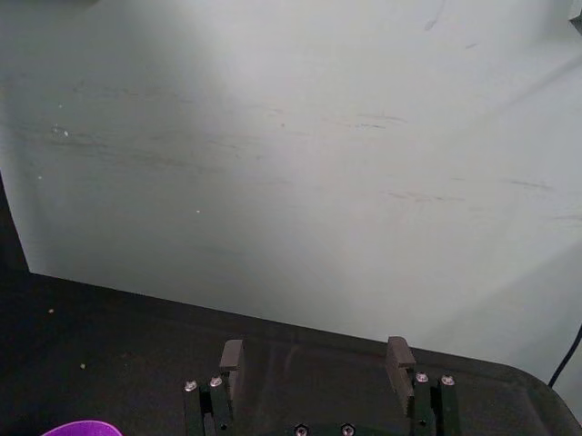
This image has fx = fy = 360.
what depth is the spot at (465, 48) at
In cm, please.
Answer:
about 61.3 cm
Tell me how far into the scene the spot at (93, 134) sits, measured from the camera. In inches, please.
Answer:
about 31.3 in
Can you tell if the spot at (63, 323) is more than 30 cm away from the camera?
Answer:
yes
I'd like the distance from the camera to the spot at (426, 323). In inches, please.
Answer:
about 31.3 in
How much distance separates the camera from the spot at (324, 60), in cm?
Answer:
about 66.2 cm
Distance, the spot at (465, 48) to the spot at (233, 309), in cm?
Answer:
about 72.5 cm
